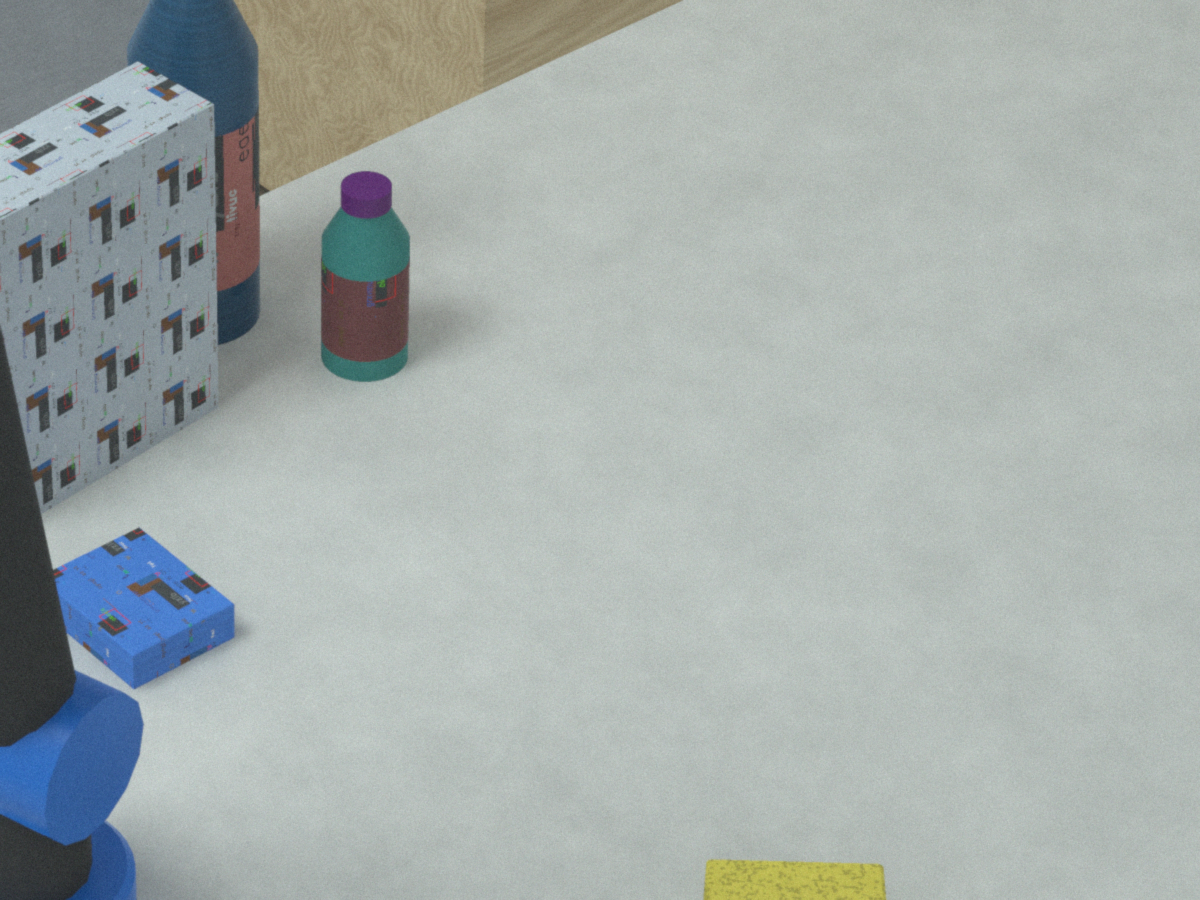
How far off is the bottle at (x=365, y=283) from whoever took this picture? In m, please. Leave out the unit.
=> 2.5
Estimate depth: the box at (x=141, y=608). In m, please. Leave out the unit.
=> 2.4
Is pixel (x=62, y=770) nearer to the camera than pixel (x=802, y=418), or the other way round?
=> pixel (x=62, y=770)
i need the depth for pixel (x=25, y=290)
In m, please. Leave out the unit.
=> 2.4
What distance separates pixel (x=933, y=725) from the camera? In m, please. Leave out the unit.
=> 2.3
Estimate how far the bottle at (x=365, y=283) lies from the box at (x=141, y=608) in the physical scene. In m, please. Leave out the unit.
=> 0.3
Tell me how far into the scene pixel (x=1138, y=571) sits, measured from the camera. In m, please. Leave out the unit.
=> 2.5
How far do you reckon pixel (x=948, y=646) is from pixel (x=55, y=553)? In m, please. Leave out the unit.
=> 0.5
